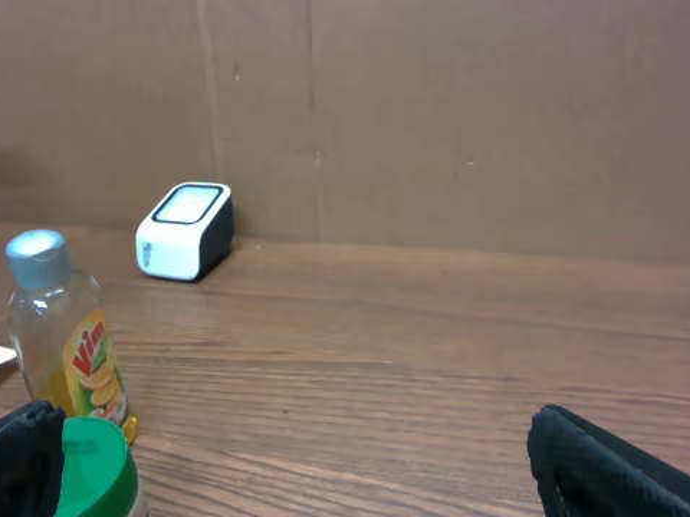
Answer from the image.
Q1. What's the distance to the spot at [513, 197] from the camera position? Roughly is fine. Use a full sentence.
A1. In camera coordinates, the spot at [513, 197] has a depth of 59 centimetres.

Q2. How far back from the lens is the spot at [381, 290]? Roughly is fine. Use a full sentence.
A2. The distance from the camera to the spot at [381, 290] comes out to 53 centimetres.

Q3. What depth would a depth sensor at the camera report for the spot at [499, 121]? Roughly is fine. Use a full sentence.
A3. The depth of the spot at [499, 121] is 55 centimetres.

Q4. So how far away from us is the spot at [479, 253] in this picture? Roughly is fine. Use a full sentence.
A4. From the viewpoint of this photo, the spot at [479, 253] is 61 centimetres away.

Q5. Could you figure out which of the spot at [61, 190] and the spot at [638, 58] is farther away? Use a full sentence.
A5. Looking at the spot at [61, 190] and the spot at [638, 58], the one further back is the spot at [61, 190].

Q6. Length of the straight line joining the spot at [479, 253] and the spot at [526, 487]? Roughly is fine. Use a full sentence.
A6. The vector from the spot at [479, 253] to the spot at [526, 487] has a length of 35 centimetres.

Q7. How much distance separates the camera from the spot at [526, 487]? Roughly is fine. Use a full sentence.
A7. The camera depth at the spot at [526, 487] is 30 centimetres.

